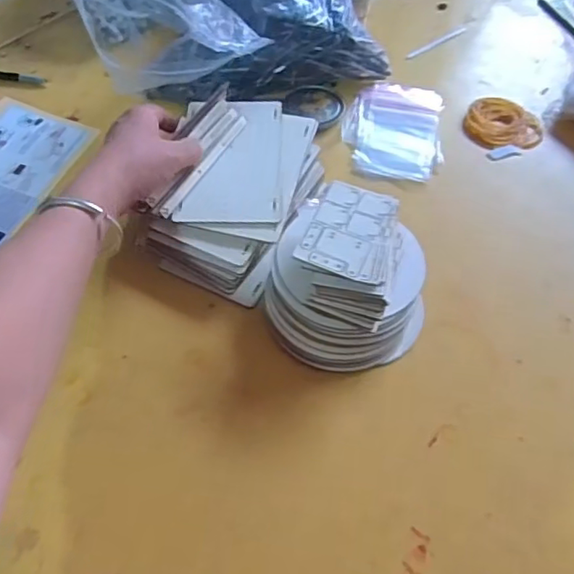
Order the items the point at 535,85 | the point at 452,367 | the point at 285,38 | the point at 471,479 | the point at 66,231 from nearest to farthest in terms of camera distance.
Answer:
1. the point at 66,231
2. the point at 471,479
3. the point at 452,367
4. the point at 285,38
5. the point at 535,85

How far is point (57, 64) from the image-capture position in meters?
0.706

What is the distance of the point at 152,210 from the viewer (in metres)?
0.522

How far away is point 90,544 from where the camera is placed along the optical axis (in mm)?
412

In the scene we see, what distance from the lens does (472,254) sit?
571 millimetres

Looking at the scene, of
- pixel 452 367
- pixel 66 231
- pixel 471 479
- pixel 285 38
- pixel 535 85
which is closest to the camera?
pixel 66 231

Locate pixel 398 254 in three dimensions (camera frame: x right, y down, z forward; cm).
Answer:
(8.7, -2.9, 50.1)

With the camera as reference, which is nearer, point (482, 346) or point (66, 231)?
point (66, 231)

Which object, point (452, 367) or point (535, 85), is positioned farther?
point (535, 85)

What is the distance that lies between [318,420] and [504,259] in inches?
9.38

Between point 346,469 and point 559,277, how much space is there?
26.8 centimetres

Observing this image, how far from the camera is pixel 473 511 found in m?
0.448

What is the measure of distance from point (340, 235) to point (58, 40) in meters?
0.517

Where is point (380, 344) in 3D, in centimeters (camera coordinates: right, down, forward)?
(7.0, 4.4, 49.0)

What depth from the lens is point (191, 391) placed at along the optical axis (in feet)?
1.578

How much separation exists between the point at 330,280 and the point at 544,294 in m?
0.212

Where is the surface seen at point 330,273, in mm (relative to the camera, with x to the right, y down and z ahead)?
(29, -12, 457)

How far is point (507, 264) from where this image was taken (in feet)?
1.860

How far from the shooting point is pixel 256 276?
53.2 cm

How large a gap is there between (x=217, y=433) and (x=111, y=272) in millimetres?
182

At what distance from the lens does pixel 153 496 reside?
1.430ft

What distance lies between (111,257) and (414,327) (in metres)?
0.281

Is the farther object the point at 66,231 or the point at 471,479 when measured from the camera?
the point at 471,479
